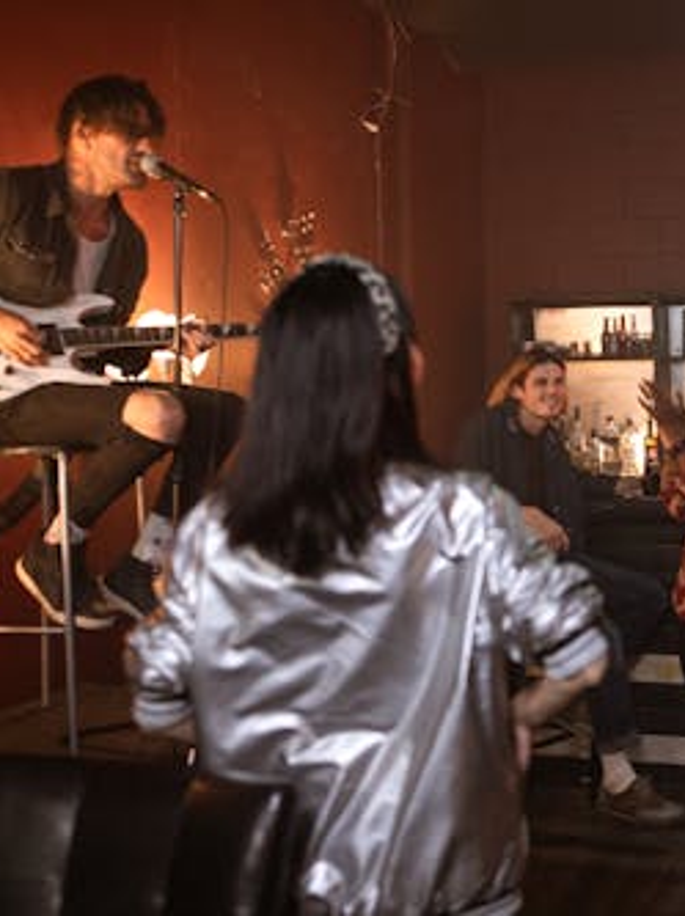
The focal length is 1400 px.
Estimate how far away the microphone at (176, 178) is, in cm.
335.5
